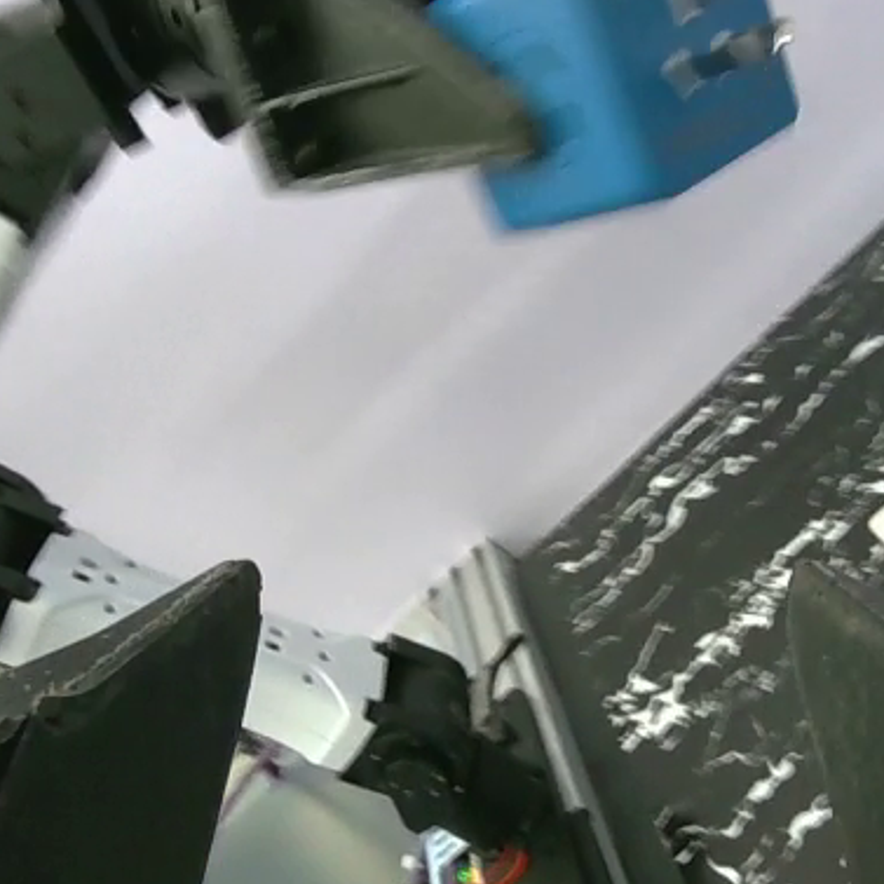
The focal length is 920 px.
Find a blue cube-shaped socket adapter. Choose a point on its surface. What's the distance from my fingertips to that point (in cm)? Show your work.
Where the fingertips would meet: pixel (521, 584), depth: about 14.9 cm
Blue cube-shaped socket adapter: pixel (629, 22), depth: about 19.2 cm
Forward = object depth - fingertip depth = 19.2 - 14.9 = 4.3 cm
Right of the fingertips: about 2.2 cm
Down from the fingertips: about -11.2 cm
Total distance = sqrt(forward^2 + right^2 + down^2) = sqrt(4.3^2 + 2.2^2 + (-11.2)^2) = 12.2 cm
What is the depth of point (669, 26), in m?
0.197
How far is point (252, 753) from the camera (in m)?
0.866
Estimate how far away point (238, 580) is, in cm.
14.0
